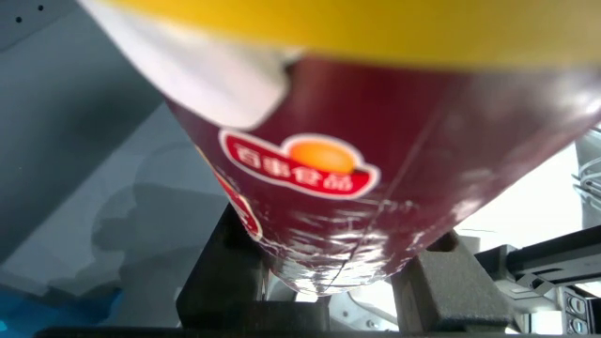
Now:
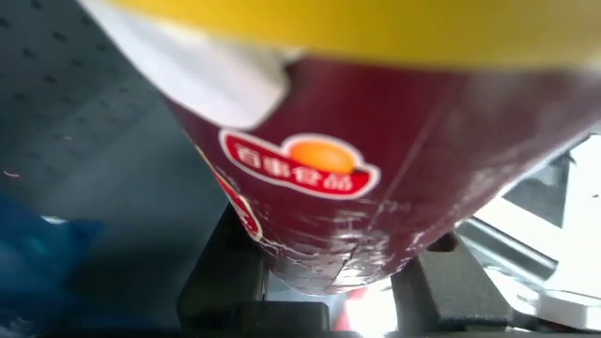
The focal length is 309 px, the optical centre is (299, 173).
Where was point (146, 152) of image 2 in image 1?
out of view
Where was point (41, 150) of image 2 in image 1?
out of view
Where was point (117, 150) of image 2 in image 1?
out of view
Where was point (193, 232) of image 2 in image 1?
[37, 181]
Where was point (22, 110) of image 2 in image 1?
out of view
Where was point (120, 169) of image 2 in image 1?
out of view
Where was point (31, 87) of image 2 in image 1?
out of view
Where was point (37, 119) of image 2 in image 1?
out of view
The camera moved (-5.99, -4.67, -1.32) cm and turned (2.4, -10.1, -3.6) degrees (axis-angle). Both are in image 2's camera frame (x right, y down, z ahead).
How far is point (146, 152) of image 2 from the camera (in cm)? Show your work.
Same point in image 1: out of view, so can't triangulate
Depth ≈ 30.4 cm
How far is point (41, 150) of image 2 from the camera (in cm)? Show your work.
Same point in image 1: out of view, so can't triangulate
Depth ≈ 22.7 cm
